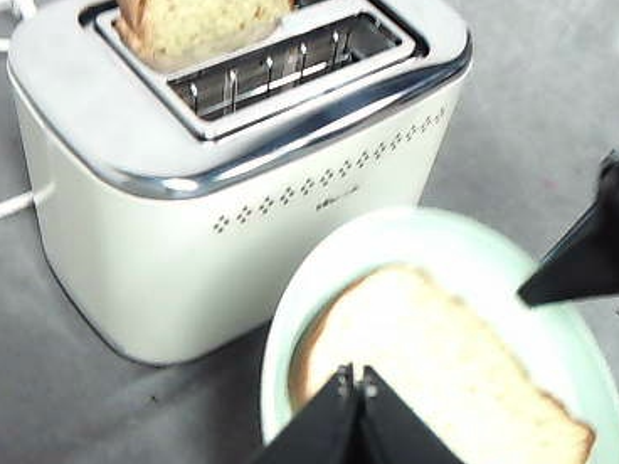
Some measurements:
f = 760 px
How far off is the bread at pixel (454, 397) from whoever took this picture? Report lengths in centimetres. Somewhere near 35.8 centimetres.
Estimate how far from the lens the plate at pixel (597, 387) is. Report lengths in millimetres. It's 387 millimetres away.
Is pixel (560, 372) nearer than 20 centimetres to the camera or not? no
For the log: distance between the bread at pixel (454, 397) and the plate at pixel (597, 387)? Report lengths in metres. Best guess: 0.086 metres.
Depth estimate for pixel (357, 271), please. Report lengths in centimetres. Roughly 38.8 centimetres.
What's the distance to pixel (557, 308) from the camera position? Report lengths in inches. Pixel (557, 308) sits about 15.6 inches away.
